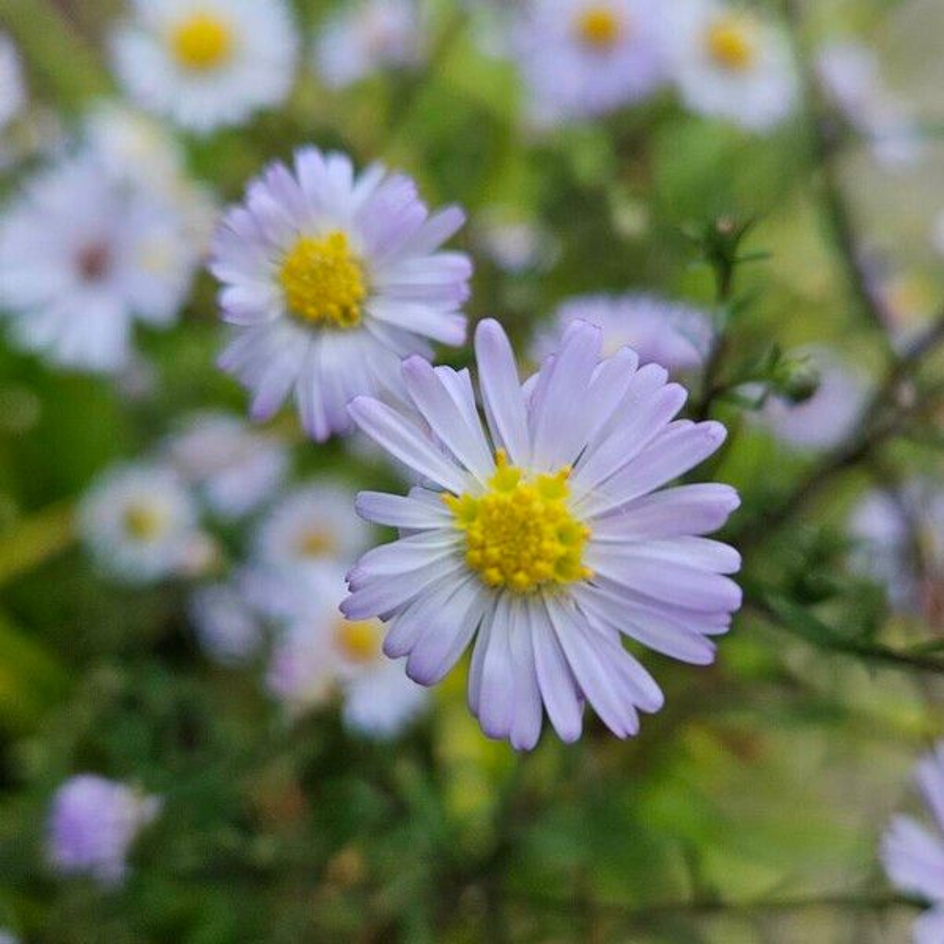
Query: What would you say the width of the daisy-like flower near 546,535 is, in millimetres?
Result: It's about 25 millimetres across.
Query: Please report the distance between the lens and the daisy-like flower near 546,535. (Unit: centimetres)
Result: 11.4 centimetres or so.
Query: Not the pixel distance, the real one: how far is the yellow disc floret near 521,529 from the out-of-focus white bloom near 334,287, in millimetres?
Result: The distance is about 23 millimetres.
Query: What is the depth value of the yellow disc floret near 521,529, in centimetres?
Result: 11.3 centimetres, roughly.
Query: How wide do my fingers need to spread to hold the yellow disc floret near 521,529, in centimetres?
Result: 0.9 centimetres
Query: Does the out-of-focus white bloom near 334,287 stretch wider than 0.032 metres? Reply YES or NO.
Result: NO
